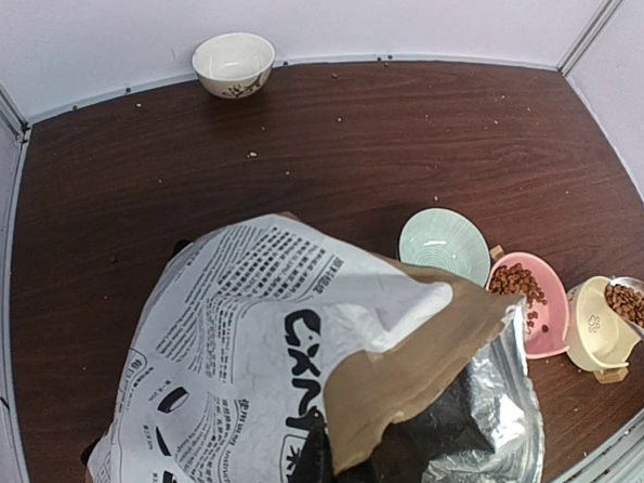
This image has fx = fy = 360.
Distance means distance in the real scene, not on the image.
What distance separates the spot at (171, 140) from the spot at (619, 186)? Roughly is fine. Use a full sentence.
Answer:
In the real scene, the spot at (171, 140) and the spot at (619, 186) are separated by 810 mm, point to point.
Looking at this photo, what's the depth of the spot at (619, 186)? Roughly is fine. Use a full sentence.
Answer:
The camera is separated from the spot at (619, 186) by 556 mm.
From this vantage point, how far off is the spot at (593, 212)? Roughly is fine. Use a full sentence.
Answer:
The picture puts the spot at (593, 212) at a depth of 512 mm.
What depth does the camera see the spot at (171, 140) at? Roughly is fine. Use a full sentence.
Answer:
The spot at (171, 140) sits 470 mm from the camera.
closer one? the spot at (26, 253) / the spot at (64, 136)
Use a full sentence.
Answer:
In the comparison between the spot at (26, 253) and the spot at (64, 136), the closer to the camera is the spot at (26, 253).
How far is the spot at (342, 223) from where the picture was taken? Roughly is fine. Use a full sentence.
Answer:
As far as I can tell, the spot at (342, 223) is 443 mm from the camera.
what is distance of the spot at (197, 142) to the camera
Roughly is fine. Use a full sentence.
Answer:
The distance from the camera to the spot at (197, 142) is 472 mm.
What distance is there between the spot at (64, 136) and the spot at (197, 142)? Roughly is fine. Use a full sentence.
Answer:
In the real scene, the spot at (64, 136) and the spot at (197, 142) are separated by 232 mm, point to point.
